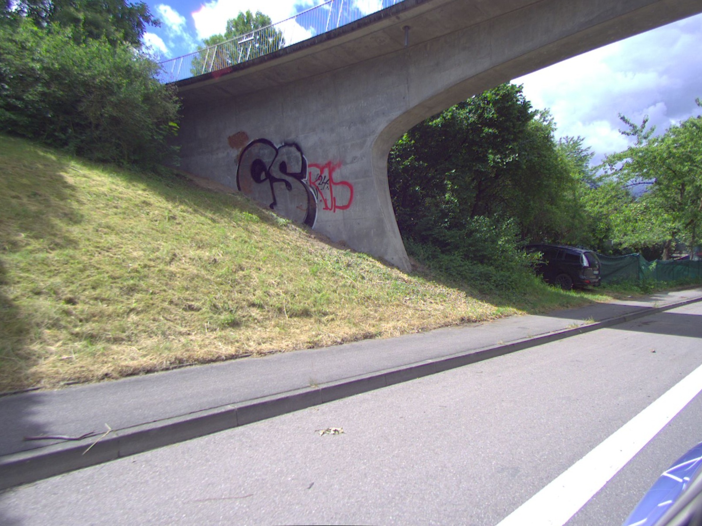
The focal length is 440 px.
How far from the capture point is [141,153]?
43.6 ft

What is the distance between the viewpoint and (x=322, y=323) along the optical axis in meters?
7.65

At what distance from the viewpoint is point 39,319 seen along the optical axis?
16.6 feet

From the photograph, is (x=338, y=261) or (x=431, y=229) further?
(x=431, y=229)

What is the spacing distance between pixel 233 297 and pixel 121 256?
1947 millimetres

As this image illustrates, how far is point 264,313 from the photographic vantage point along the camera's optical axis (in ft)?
24.0

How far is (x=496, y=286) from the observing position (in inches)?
540

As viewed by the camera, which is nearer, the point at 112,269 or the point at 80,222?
the point at 112,269

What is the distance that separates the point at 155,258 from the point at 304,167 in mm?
9093

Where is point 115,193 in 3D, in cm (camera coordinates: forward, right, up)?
(946, -529, 149)

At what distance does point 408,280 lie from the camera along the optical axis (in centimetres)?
1231

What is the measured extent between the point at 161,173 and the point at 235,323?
10.3 m

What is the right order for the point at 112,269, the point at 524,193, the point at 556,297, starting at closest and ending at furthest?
1. the point at 112,269
2. the point at 556,297
3. the point at 524,193

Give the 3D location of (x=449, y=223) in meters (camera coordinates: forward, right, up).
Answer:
(18.17, 4.04, 1.58)

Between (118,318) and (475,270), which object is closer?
(118,318)

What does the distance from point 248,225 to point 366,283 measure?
3.98m

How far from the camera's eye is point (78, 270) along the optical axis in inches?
245

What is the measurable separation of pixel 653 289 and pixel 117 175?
20.5m

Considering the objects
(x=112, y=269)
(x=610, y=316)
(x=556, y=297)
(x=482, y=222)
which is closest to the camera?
(x=112, y=269)

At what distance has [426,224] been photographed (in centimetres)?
1732

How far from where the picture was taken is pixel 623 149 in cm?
2340

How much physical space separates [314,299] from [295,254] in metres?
3.42

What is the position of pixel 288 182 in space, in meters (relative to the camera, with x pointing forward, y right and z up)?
(16.20, -2.37, 2.93)
